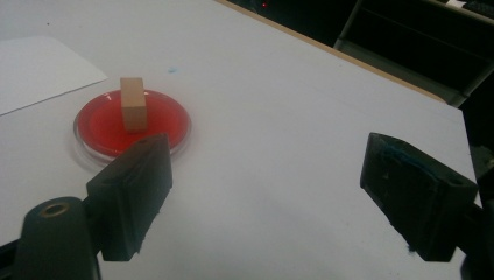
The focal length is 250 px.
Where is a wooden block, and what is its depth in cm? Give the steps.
Pixel: (132, 103)
Opposite edges: (121, 105), (144, 103)
Size in pixels = sqrt((144 - 121)^2 + (105 - 103)^2) = 23 px
Actual size ≈ 1.4 cm
Distance = focal length * actual size / size in pixels = 250 * 1.4 / 23 = 15.2 cm
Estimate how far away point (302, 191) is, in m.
0.195
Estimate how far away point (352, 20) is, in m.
1.496
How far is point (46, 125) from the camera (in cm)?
18.1
